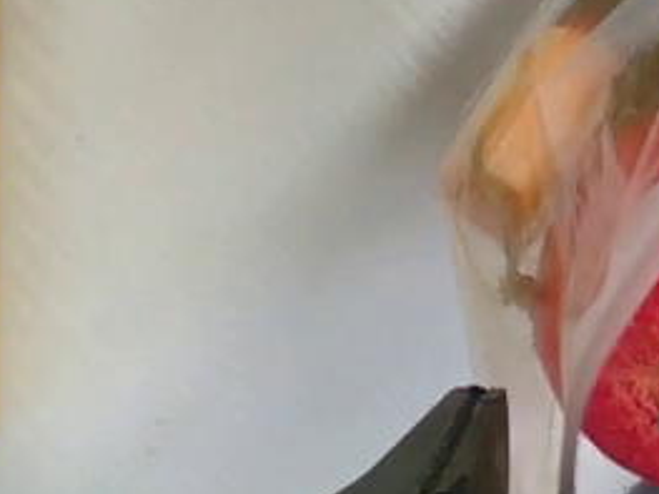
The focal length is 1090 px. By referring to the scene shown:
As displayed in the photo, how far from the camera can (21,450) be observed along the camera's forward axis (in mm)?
429

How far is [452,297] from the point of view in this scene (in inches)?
16.44

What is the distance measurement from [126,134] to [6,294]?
71 millimetres

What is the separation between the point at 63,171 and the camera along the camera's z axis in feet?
1.374

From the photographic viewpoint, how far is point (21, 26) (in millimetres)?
415

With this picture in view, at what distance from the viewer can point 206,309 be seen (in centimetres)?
42.2

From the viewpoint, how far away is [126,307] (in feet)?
1.387

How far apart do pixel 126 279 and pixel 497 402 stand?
30.4cm

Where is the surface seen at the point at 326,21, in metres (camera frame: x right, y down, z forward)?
(0.000, -0.081, 0.409)

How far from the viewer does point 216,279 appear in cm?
42.1

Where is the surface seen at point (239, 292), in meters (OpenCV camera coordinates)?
(-0.031, 0.017, 0.421)

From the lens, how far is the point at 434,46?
16.06 inches

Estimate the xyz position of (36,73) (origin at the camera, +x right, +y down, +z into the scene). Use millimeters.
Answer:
(-98, -59, 416)

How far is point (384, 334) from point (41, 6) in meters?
0.165

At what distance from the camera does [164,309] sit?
422mm
